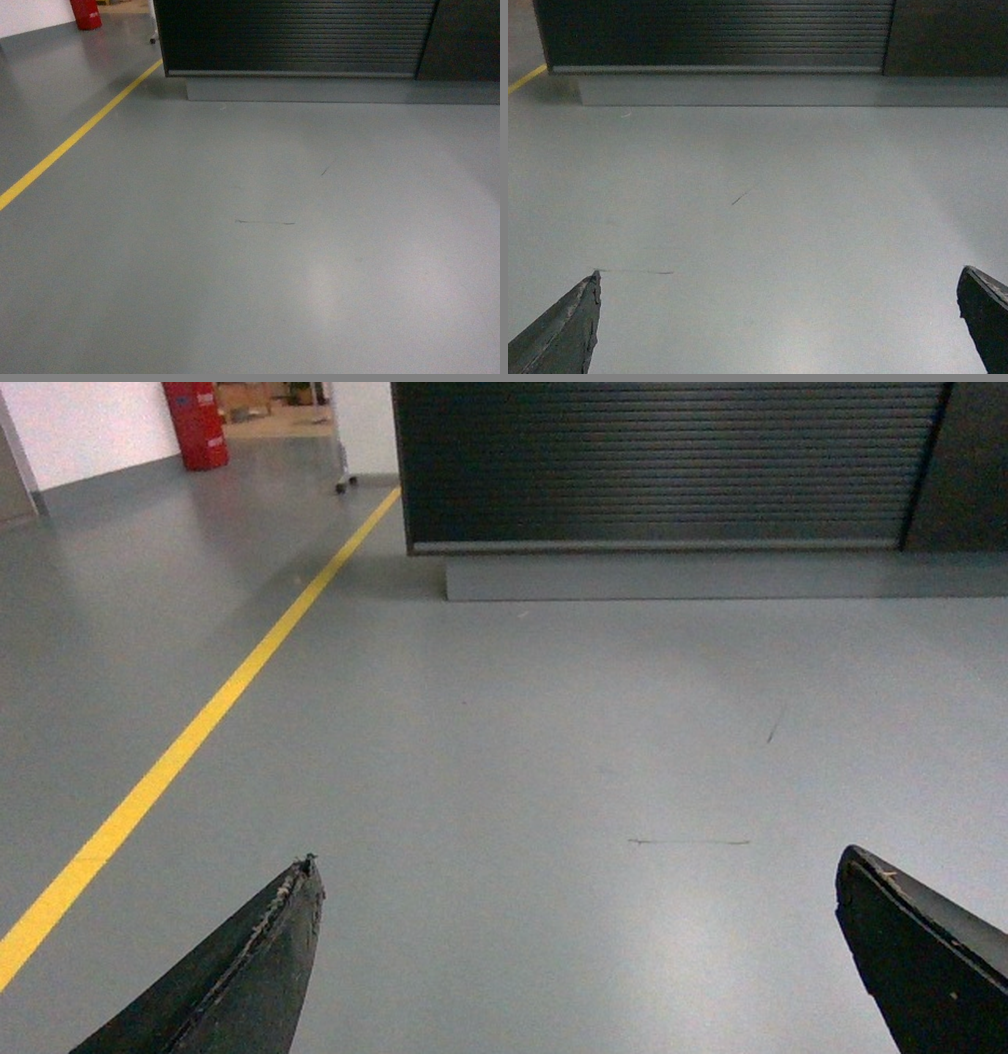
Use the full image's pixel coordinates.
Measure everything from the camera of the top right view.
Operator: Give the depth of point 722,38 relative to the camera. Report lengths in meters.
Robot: I'd say 1.71 m.
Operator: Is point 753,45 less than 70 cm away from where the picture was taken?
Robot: No.
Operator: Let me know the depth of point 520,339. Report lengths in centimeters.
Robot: 8 cm, roughly.
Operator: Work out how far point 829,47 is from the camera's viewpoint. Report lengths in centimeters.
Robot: Somewhere near 171 cm.
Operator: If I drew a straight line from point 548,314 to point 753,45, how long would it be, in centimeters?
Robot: I'd say 174 cm.
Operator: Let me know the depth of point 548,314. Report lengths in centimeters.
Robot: Roughly 8 cm.
